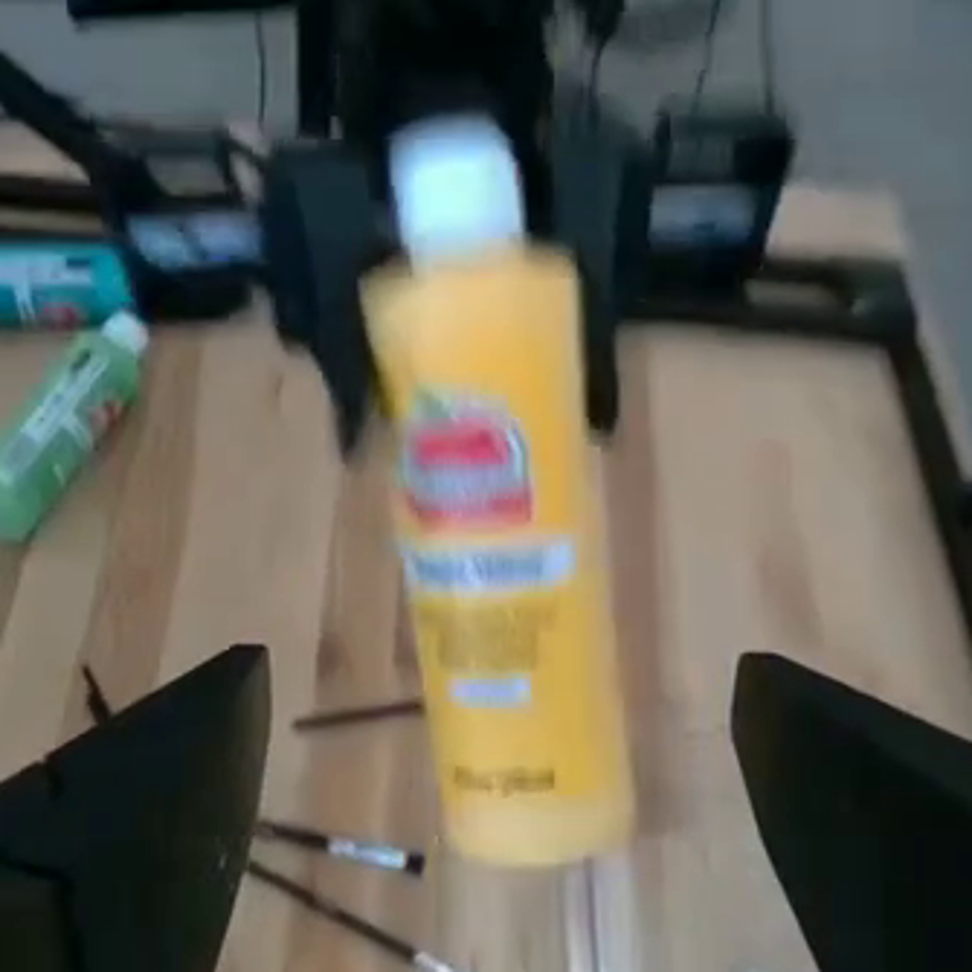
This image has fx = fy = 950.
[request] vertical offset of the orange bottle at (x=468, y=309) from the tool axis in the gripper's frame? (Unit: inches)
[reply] 1.2 inches up
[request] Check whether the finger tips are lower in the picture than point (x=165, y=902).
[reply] no
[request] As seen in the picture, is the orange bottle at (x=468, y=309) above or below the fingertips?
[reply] above
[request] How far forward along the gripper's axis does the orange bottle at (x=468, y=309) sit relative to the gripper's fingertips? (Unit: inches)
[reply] ~3.8 inches
